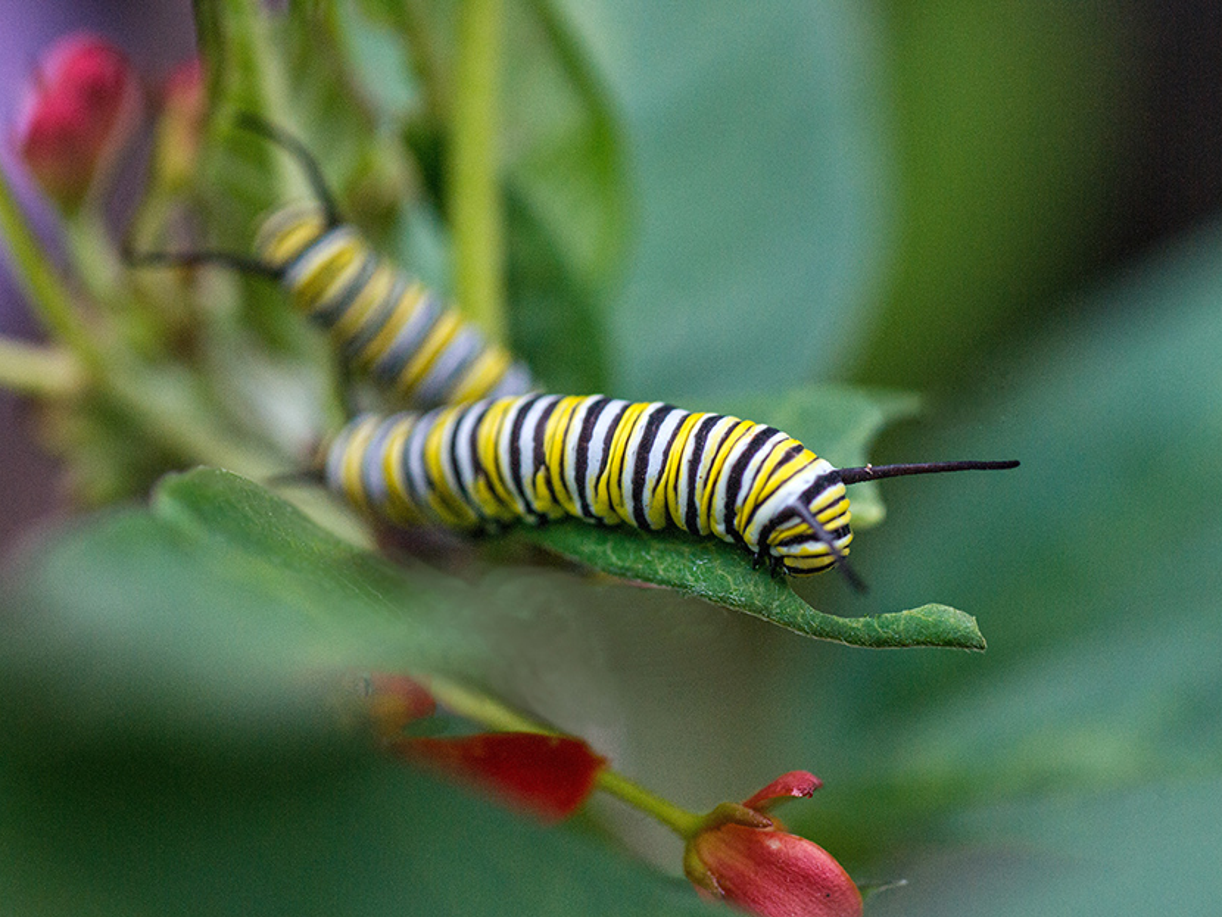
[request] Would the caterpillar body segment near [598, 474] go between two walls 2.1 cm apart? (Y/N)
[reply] Y
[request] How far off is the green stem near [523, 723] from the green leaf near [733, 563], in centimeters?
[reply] 2 cm
